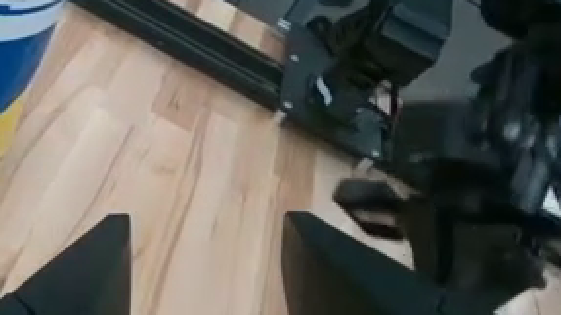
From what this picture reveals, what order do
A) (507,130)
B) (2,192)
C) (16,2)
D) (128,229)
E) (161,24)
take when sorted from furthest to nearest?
(161,24) → (2,192) → (507,130) → (16,2) → (128,229)

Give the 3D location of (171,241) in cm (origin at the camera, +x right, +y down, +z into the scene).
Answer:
(-8.6, 6.5, 48.6)

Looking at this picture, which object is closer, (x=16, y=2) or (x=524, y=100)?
(x=16, y=2)

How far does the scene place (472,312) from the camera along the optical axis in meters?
0.076

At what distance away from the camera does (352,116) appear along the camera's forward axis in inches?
27.66

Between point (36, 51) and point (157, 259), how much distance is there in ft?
0.667

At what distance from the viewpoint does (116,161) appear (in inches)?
20.16

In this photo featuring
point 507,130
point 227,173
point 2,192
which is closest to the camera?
point 507,130

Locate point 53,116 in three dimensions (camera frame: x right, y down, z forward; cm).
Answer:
(-19.0, -3.4, 50.7)

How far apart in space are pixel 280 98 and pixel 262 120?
1.25 inches

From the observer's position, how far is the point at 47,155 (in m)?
0.474

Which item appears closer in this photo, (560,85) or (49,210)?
(560,85)

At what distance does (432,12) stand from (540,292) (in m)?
0.323

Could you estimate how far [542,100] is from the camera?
1.328ft

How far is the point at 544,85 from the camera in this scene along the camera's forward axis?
15.94 inches

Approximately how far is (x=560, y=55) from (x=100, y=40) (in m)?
0.413

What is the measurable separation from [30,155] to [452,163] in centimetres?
29.9

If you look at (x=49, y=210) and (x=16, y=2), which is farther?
(x=49, y=210)

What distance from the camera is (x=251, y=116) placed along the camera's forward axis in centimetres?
67.0

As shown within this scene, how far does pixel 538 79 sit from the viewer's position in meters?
0.405

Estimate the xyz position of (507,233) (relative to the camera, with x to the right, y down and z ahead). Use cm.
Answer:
(12.0, 4.1, 37.5)

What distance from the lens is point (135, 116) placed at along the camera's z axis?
22.30 inches

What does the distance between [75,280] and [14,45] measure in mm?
254
